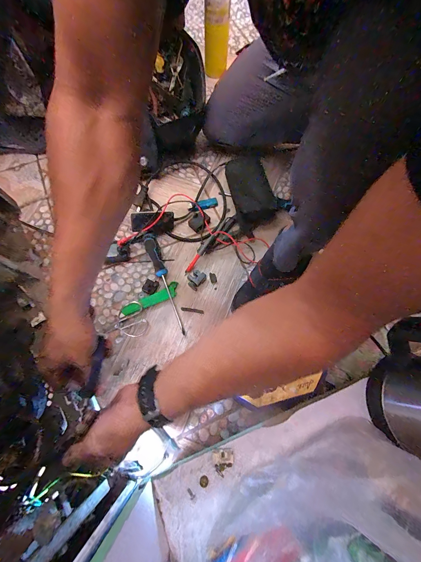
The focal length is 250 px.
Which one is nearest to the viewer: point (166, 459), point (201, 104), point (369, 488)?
point (369, 488)

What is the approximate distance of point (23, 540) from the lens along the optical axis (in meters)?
0.31

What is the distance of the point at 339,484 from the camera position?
0.27 metres

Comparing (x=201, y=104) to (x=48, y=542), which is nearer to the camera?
(x=48, y=542)

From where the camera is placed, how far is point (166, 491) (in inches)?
14.22

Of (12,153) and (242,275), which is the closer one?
(242,275)

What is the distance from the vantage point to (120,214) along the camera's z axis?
314 millimetres

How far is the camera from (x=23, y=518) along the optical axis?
322mm

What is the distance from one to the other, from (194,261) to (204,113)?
406 mm

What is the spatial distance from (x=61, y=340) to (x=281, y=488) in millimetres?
323

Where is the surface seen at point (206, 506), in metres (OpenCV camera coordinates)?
(-0.006, 0.325, 0.356)

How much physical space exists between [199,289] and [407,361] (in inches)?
15.79

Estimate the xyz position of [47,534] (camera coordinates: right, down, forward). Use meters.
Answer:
(-0.209, 0.326, 0.318)

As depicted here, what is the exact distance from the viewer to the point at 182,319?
55.8 cm

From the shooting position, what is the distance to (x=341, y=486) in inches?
10.57

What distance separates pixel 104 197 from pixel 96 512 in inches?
16.35

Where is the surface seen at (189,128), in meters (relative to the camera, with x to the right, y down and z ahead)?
(-0.057, -0.415, 0.672)

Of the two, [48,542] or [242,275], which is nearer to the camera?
[48,542]

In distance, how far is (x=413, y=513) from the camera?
25.6cm

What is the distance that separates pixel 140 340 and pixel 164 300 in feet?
0.33

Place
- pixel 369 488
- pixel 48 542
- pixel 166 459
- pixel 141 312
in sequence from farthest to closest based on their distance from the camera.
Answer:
pixel 141 312 > pixel 166 459 > pixel 48 542 > pixel 369 488

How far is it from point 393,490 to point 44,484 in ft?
1.47

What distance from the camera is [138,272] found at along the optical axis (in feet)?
1.95
